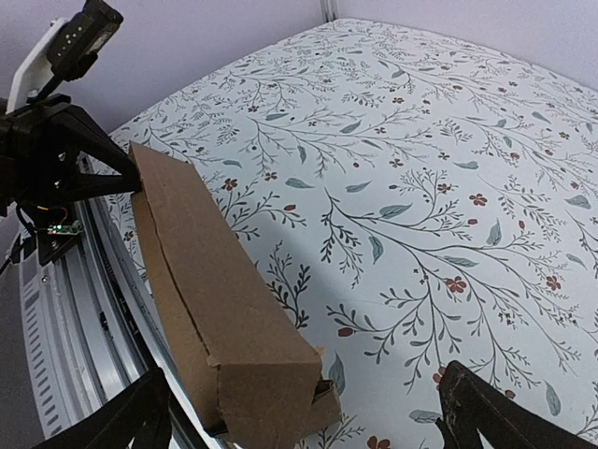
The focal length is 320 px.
hand lined up w/ the cardboard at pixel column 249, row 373 to within 40 mm?
yes
